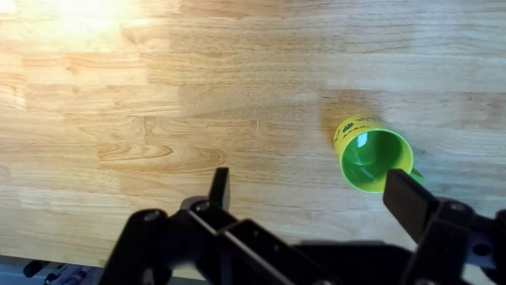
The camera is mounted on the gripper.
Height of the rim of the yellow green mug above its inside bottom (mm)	96 mm
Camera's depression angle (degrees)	71 deg
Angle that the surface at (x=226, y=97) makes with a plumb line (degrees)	90 deg
